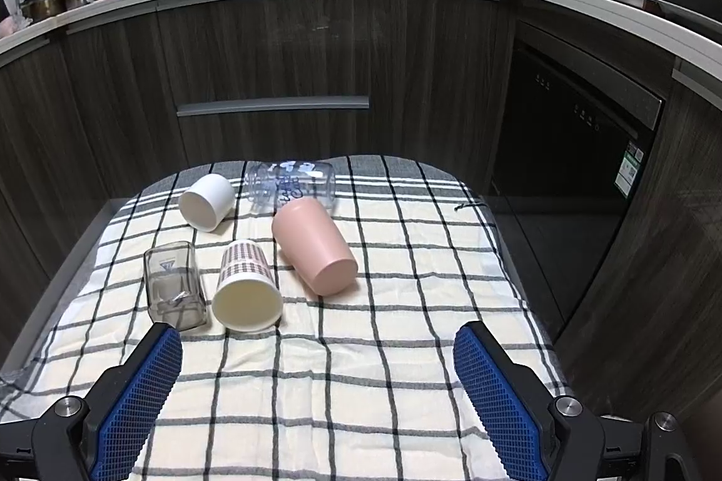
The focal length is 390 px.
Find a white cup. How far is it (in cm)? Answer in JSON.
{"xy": [206, 201], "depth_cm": 51.1}
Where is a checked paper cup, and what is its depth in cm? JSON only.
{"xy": [248, 288], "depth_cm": 37.9}
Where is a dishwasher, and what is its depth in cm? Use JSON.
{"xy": [575, 143], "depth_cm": 63.8}
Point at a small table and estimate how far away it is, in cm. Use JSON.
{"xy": [531, 312], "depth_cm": 39.7}
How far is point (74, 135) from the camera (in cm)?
111.3
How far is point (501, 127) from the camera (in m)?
1.048
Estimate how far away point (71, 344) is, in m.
0.384
